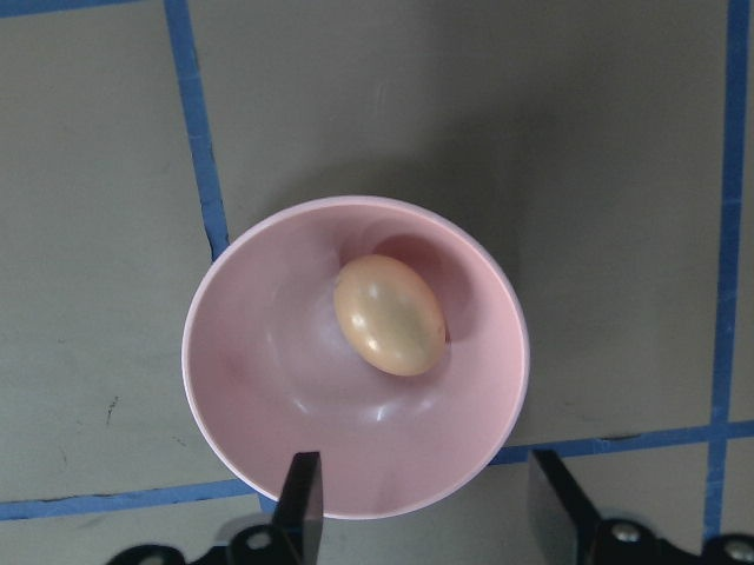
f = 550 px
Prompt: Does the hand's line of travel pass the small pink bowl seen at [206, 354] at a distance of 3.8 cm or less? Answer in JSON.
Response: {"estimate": false}

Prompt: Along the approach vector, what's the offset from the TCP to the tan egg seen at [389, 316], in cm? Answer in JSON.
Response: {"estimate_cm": 7.2}

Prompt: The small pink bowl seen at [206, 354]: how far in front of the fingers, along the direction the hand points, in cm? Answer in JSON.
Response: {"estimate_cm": 6.3}

